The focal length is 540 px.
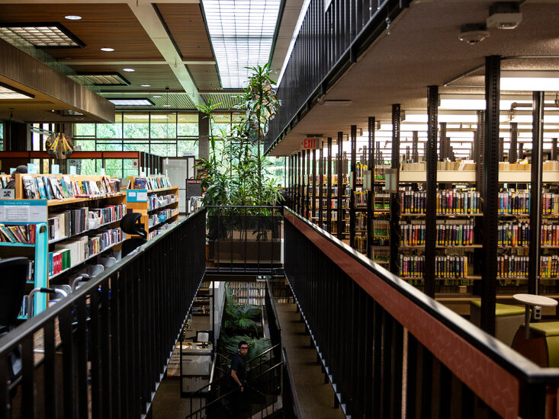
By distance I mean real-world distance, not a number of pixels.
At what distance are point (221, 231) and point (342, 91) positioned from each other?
3.63m

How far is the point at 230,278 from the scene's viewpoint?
8.82 m

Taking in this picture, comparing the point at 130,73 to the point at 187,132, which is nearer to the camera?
the point at 130,73

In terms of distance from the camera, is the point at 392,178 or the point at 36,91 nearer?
the point at 392,178

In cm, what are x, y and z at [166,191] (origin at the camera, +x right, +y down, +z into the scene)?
(-324, -51, 1530)

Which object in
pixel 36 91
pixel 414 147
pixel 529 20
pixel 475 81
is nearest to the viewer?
pixel 529 20

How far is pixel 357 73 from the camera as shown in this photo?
509 centimetres

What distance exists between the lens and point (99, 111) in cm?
1397

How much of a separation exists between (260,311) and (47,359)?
1214 cm

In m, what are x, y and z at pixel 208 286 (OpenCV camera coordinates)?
(-1.63, 1.78, 12.31)

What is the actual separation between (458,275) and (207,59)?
748 cm

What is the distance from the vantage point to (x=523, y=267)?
755cm

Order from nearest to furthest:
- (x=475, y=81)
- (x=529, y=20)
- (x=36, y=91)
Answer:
1. (x=529, y=20)
2. (x=475, y=81)
3. (x=36, y=91)

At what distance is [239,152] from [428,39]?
21.4 ft

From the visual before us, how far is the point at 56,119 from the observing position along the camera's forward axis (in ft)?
48.0

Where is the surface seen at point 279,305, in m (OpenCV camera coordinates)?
(-0.01, 1.81, 10.22)

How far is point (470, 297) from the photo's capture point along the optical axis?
769cm

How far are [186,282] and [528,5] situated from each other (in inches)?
149

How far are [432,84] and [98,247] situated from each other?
5.60 m

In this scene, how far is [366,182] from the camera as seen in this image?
7659 millimetres

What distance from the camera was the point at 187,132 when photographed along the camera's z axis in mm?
20226

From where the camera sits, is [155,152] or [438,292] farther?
[155,152]

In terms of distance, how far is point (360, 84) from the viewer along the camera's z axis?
5663 millimetres
